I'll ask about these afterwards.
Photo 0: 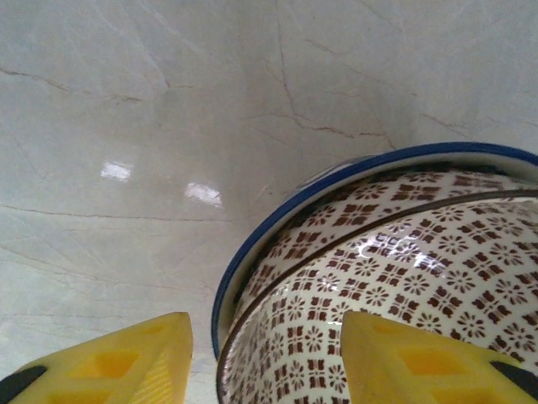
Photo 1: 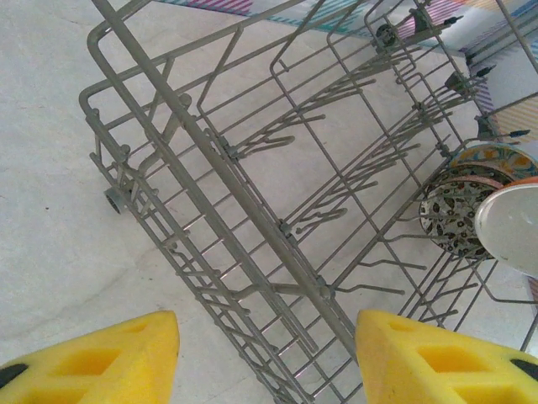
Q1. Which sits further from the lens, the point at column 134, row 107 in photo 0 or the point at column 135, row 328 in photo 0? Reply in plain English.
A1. It's the point at column 134, row 107 in photo 0.

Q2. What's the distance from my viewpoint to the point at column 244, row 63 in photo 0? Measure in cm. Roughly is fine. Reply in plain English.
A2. That's 11 centimeters.

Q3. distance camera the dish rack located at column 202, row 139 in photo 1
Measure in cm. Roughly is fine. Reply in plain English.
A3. That's 12 centimeters.

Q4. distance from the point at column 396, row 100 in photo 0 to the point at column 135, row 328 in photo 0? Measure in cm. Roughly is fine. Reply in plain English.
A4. It comes to 11 centimeters.

